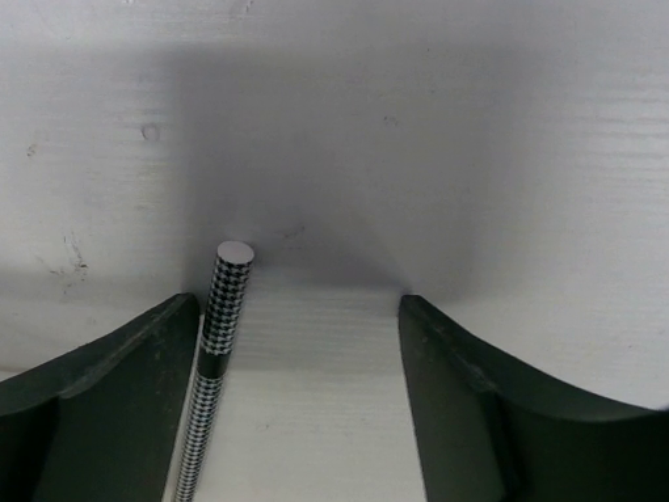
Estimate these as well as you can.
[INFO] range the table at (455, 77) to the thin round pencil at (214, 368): 108 mm
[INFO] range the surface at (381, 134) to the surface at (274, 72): 27 mm
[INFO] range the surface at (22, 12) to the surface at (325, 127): 66 mm
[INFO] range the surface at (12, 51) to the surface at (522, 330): 149 mm
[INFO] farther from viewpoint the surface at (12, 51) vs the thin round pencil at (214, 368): the thin round pencil at (214, 368)
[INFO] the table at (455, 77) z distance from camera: 109 mm
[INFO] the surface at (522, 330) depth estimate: 156 mm
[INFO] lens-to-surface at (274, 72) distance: 108 mm
